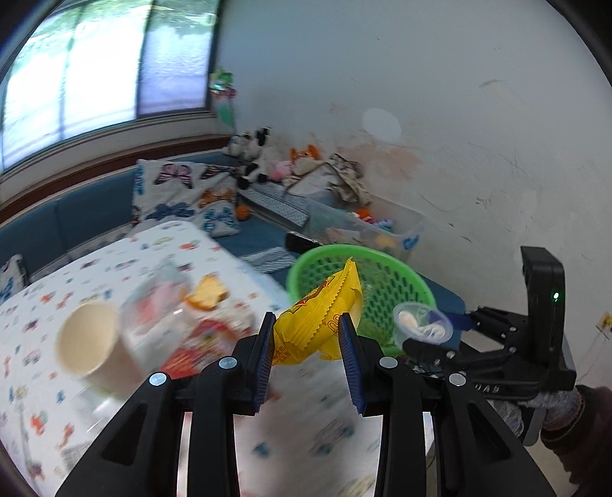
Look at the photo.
Find the depth of the spot at pixel 315,171. Looking through the camera, the spot at pixel 315,171 is about 1081 millimeters away.
Find the depth of the spot at pixel 423,262. Looking through the camera, the spot at pixel 423,262 is about 953 millimeters away.
Find the depth of the spot at pixel 232,317. Looking through the camera, the spot at pixel 232,317 is about 259 millimeters away.
Find the depth of the spot at pixel 269,209. Looking through the camera, the spot at pixel 269,209 is about 1196 millimeters away.
